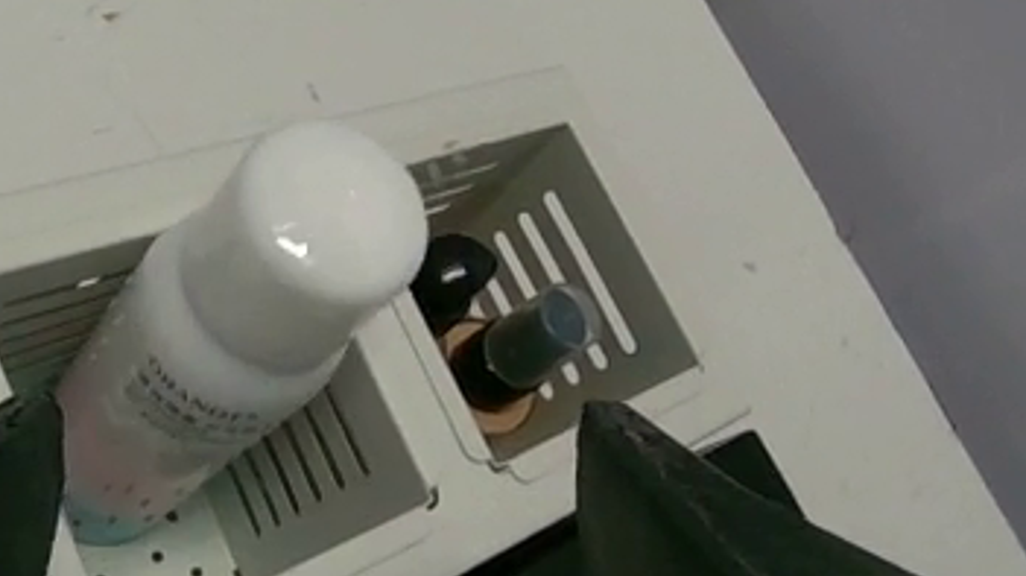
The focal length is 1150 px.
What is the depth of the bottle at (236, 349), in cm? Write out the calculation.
Physical size ~ 4.0 cm
Edges: (145, 255), (294, 408)
Size in pixels = sqrt((294 - 145)**2 + (408 - 255)**2) = 214 px
Depth = focal length * physical size / size in pixels = 1150 * 4.0 / 214 = 21.5 cm
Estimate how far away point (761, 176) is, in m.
0.55
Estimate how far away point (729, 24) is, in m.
0.63
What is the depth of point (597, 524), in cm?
12.9
